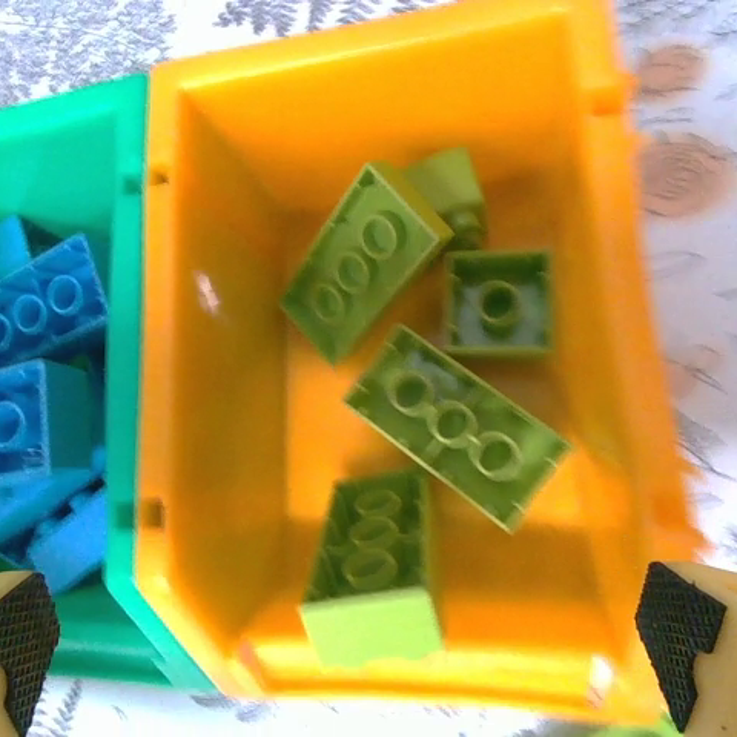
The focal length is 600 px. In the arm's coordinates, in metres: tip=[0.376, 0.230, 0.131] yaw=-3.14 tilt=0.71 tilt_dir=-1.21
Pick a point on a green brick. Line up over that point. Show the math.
Green brick: at (455, 426)
Going straight down, the gripper lands at: (415, 558)
Gap right in the image ~ 0.008 m
Gap up in the image ~ 0.036 m
Image right, in the arm's axes = (cos(yaw), sin(yaw)) = (cos(-3.14), sin(-3.14)) = (-1.000, -0.002)
Image up, in the arm's axes = (-sin(yaw), cos(yaw)) = (0.002, -1.000)
Move = gap right * image right + gap up * image up = 0.008 * (-1.000, -0.002) + 0.036 * (0.002, -1.000) = (-0.008, -0.036) m
Goal = tip + move = (0.376, 0.230) + (-0.008, -0.036) = (0.368, 0.194) m
Length of the move = sqrt((-0.008)**2 + (-0.036)**2) = 0.037 m
Lined up before the move (within 0.02 m)? 0.037 >= 0.02, so no
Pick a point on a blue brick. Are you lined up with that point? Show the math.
Blue brick: at (13, 426)
Going straight down, the gripper lands at: (415, 558)
Gap right in the image ~ -0.114 m
Gap up in the image ~ 0.036 m
Image right, in the arm's axes = (cos(yaw), sin(yaw)) = (cos(-3.14), sin(-3.14)) = (-1.000, -0.002)
Image up, in the arm's axes = (-sin(yaw), cos(yaw)) = (0.002, -1.000)
Move = gap right * image right + gap up * image up = -0.114 * (-1.000, -0.002) + 0.036 * (0.002, -1.000) = (0.114, -0.036) m
Goal = tip + move = (0.376, 0.230) + (0.114, -0.036) = (0.490, 0.194) m
Length of the move = sqrt(0.114**2 + (-0.036)**2) = 0.120 m
Lined up (within 0.02 m)? 0.120 >= 0.02, so no
